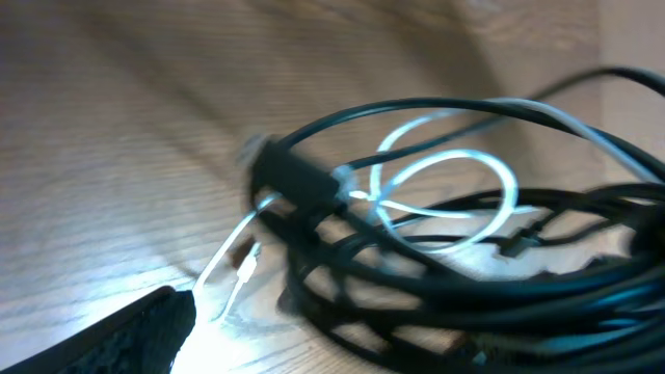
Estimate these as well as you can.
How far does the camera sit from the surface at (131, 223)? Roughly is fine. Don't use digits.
twenty centimetres
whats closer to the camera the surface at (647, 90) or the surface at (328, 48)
the surface at (328, 48)
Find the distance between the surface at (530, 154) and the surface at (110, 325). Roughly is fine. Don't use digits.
sixty-one centimetres
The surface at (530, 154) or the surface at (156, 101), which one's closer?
the surface at (156, 101)
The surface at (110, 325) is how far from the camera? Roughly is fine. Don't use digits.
seven centimetres
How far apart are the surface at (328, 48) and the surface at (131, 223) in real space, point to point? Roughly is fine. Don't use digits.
twenty centimetres
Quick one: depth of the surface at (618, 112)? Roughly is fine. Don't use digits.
seventy-five centimetres
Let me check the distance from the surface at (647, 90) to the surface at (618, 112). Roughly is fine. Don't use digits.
six centimetres
